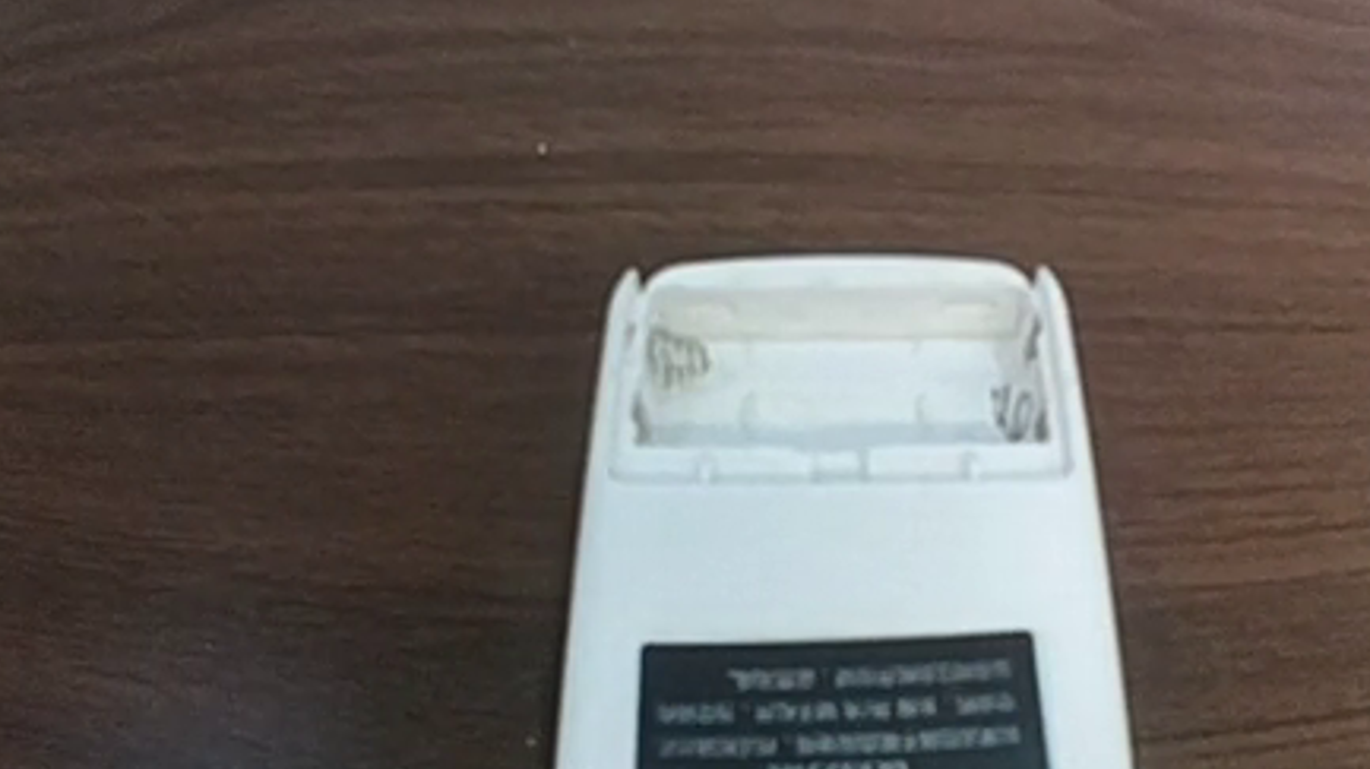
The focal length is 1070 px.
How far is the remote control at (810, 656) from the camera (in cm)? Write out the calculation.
Actual size ≈ 5.2 cm
Edges: (564, 656), (1118, 656)
Size in pixels = 1118 - 564 = 554 px
Distance = focal length × actual size / size in pixels = 1070 × 5.2 / 554 = 10.0 cm
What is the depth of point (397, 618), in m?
0.137
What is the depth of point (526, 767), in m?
0.129
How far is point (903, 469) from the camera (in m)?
0.108
